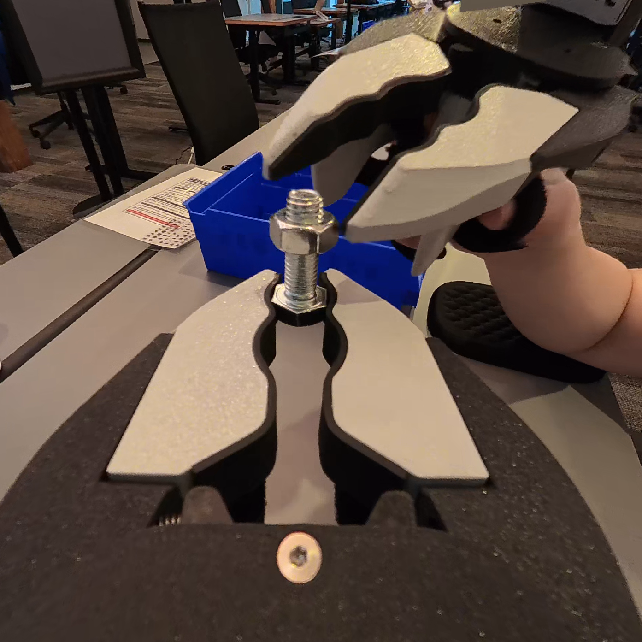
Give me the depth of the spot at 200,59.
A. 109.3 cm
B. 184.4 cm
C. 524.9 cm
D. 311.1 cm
A.
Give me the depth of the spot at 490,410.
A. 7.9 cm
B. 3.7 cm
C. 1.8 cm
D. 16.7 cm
A.
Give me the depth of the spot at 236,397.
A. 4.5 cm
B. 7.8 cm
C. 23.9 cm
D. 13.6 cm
B.
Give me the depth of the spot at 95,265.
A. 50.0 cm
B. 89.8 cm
A.
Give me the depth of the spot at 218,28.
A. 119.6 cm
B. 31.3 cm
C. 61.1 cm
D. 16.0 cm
A.
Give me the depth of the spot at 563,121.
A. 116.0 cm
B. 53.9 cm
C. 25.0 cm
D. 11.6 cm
D.
